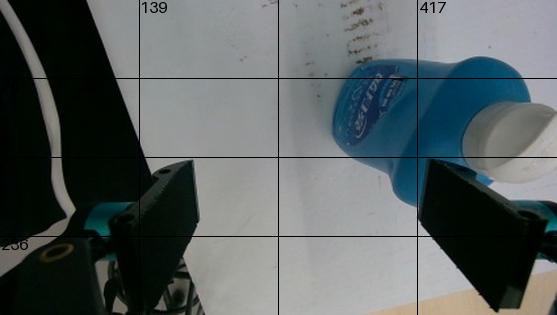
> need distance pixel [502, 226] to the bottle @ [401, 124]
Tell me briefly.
Roughly 4.1 inches in a straight line.
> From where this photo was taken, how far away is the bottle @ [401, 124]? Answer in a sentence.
The camera is 6.4 inches from the bottle @ [401, 124].
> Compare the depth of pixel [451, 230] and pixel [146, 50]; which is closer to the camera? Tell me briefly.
Looks like pixel [451, 230].
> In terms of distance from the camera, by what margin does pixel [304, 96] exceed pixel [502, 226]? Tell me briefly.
Estimated 8.7 inches.
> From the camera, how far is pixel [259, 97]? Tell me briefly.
11.1 inches, roughly.
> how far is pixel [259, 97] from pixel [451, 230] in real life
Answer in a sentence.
They're about 8.9 inches apart.
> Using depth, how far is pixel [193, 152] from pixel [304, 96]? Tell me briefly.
Around 5.0 inches.
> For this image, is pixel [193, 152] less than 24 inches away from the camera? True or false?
True.
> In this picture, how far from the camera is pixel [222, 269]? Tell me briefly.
13.1 inches or so.
